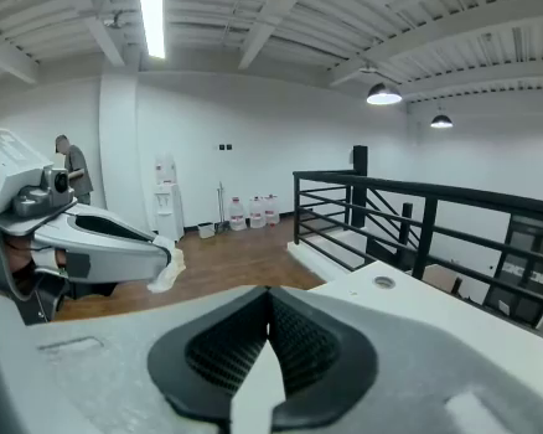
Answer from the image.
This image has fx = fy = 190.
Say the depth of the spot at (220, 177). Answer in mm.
3058 millimetres
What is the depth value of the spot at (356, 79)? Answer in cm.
344.7 centimetres
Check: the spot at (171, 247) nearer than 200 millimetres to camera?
yep
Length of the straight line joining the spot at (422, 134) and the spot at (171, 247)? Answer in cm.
641.1 centimetres
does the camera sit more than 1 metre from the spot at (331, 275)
yep
